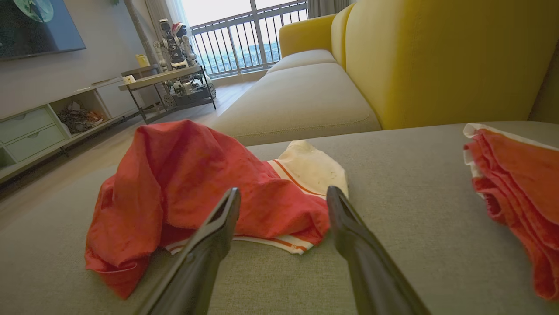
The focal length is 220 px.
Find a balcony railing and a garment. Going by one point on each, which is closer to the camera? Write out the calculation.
Balcony railing: at (236, 43), depth: about 305.8 cm
Garment: at (185, 162), depth: about 20.3 cm
Depths: 20.3 < 305.8
Closer: garment
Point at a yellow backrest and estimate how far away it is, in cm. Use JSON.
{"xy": [447, 58], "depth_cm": 39.4}
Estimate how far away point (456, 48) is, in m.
0.381
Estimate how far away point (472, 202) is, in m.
0.209
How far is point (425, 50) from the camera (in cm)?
40.2
